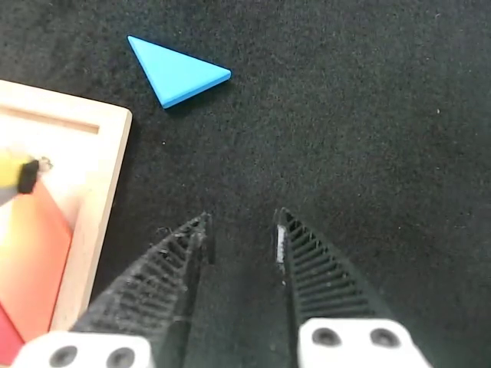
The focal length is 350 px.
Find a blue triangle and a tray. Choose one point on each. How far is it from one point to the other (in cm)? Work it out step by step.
Blue triangle: pixel (179, 73), depth ≈ 15.4 cm
Tray: pixel (103, 176), depth ≈ 15.1 cm
Offset across the image ≈ 5.6 cm
Depth offset = 15.4 - 15.1 = 0.3 cm
Straight-line distance = sqrt(offset across the image^2 + depth offset^2) = sqrt(5.6^2 + 0.3^2) = 5.6 cm
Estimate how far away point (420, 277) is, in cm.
16.3
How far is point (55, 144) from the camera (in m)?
0.15
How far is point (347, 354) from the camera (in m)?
0.07
